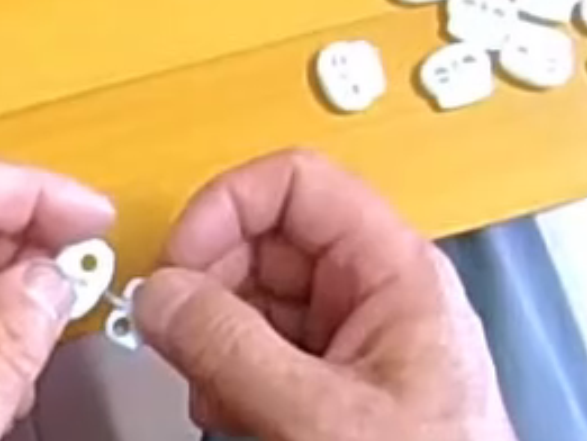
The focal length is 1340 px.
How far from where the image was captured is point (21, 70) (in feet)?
1.414

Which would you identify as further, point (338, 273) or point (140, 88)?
point (140, 88)

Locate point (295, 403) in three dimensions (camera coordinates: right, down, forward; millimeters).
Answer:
(0, 44, 327)

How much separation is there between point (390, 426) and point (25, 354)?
0.089m

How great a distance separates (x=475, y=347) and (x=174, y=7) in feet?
0.521

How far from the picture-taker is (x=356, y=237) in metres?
0.352

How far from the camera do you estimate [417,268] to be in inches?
13.77

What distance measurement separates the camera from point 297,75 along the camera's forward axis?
0.438 meters

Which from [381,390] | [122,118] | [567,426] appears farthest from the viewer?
[567,426]

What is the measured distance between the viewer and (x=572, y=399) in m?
0.523

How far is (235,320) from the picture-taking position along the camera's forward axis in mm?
342

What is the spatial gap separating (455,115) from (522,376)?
116 millimetres

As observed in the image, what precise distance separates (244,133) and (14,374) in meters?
0.145

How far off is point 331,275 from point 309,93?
0.319 ft

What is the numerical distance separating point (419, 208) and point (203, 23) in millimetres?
93

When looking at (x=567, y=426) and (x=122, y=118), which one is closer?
(x=122, y=118)

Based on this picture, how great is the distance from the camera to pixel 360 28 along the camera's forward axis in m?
0.443

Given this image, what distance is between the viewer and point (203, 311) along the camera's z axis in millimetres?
345

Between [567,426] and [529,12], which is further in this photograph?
[567,426]

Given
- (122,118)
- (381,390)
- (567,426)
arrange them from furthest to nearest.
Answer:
(567,426)
(122,118)
(381,390)

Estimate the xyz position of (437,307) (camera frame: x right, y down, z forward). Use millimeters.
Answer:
(36, 21, 346)

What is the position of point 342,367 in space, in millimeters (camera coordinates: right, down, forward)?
(12, 37, 346)

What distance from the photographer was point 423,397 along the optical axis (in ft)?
1.104
